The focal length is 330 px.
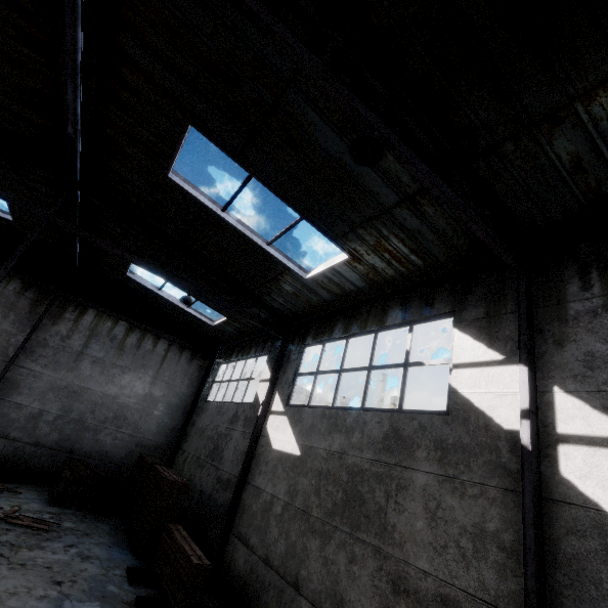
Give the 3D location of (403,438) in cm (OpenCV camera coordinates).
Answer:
(190, 255, 625)

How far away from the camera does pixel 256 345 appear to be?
14423 mm

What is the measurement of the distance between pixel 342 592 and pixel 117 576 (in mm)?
5583

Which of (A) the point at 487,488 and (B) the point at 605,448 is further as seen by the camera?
(A) the point at 487,488

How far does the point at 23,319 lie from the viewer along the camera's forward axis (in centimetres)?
1432

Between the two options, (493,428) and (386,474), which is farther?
(386,474)

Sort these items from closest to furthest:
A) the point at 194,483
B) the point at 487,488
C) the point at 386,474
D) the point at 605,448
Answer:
the point at 605,448, the point at 487,488, the point at 386,474, the point at 194,483

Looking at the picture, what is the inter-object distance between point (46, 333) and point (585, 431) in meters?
18.4

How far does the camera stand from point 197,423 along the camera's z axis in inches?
632

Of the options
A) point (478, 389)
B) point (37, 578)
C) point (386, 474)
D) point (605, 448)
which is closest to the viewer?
point (605, 448)

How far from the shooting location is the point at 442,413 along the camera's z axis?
5.91 m

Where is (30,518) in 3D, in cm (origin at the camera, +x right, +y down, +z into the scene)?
(-778, 609, 944)

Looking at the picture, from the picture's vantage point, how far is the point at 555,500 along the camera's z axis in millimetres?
4096

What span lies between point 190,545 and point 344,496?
411cm

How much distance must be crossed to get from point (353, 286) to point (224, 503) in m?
7.99

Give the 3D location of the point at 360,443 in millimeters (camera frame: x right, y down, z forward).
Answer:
(1220, 2982, 7054)

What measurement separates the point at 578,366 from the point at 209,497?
11.5m

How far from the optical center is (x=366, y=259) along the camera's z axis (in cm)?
782

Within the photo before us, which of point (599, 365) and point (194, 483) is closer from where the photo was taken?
point (599, 365)

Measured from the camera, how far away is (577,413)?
4.29 meters

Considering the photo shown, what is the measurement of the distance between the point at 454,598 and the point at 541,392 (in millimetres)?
3046

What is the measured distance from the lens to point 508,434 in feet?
15.9

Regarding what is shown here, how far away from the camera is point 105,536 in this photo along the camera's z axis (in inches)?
391
